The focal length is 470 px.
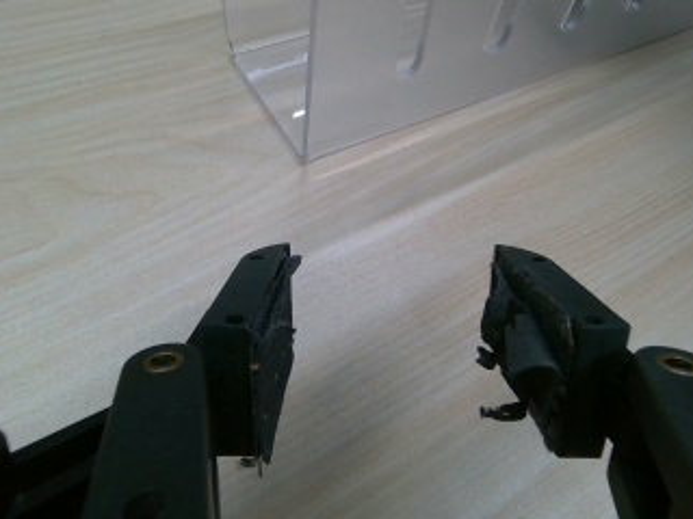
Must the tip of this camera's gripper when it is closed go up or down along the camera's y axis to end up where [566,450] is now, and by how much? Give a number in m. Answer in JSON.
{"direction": "down", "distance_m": 0.024}

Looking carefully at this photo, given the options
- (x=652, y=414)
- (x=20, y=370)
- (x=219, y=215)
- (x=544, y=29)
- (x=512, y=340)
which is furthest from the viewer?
(x=544, y=29)

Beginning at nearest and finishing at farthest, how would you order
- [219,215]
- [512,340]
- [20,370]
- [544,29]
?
[512,340], [20,370], [219,215], [544,29]

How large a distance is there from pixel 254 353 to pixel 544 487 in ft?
0.308

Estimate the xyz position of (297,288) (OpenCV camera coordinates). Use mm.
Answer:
(-15, 9, 145)

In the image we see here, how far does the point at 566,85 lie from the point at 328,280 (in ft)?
0.490

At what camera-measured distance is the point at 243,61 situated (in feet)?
0.632

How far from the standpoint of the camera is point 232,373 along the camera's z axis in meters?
0.074

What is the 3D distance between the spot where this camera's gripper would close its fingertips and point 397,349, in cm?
3.1

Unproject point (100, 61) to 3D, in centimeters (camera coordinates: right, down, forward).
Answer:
(-9.6, -7.8, 18.4)

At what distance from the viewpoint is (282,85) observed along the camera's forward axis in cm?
18.9

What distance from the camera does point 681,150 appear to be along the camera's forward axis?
0.649ft

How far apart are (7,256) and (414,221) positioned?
126 millimetres

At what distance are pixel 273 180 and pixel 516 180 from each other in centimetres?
9.1

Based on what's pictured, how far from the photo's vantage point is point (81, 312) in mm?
133

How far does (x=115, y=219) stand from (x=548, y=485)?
0.487 ft

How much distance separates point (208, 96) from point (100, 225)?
67mm

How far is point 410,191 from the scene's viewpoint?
0.554 ft

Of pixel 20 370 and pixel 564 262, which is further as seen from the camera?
pixel 564 262

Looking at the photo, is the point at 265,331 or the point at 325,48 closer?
the point at 265,331

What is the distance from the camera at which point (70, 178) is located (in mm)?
155

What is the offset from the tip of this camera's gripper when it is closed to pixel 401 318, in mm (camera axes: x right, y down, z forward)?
(6, 11, 30)

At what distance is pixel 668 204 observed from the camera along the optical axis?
7.11 inches

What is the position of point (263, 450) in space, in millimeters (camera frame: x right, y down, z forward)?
(-14, 32, 78)

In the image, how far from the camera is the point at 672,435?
0.056m

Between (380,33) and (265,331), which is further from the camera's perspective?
(380,33)

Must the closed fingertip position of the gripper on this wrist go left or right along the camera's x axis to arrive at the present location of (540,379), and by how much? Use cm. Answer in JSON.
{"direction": "right", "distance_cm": 2.1}
